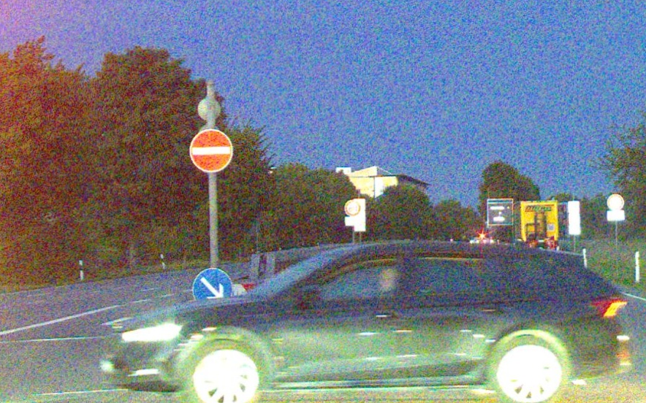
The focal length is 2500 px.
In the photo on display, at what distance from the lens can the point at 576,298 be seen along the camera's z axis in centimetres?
2180

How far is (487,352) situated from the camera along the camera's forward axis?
2162cm

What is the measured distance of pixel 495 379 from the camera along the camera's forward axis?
21.6 meters

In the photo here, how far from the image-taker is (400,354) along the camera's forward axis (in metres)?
21.5

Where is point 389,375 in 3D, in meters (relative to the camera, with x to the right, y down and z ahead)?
(0.57, 1.48, 21.45)

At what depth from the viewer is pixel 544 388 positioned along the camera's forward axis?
21865 mm

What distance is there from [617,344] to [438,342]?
1615mm

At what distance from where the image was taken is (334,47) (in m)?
35.2

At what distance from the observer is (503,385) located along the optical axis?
21639 mm

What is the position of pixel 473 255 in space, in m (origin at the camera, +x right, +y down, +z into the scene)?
(1.31, 0.47, 21.87)

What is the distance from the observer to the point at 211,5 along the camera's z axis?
35.3m

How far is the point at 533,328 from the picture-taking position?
21.6m

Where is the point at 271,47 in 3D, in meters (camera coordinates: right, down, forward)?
(-0.72, -2.15, 35.18)
